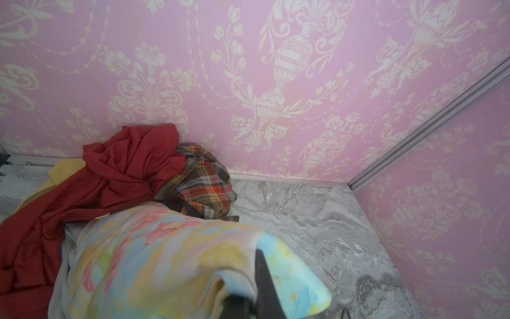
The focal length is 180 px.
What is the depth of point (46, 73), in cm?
33.5
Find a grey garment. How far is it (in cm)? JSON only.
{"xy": [61, 298], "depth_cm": 27.9}
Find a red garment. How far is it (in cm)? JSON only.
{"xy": [131, 164], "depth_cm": 38.7}
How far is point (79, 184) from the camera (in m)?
0.344
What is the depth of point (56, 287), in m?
0.288
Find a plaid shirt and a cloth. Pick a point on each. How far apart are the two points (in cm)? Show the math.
Plaid shirt: at (200, 187), depth ~ 41.1 cm
Cloth: at (68, 166), depth ~ 43.4 cm
Difference across the image ~ 33.2 cm
Depth difference = 43.4 - 41.1 = 2.3 cm
Total distance = sqrt(difference across the image**2 + depth difference**2) = sqrt(33.2**2 + 2.3**2) = 33.3 cm
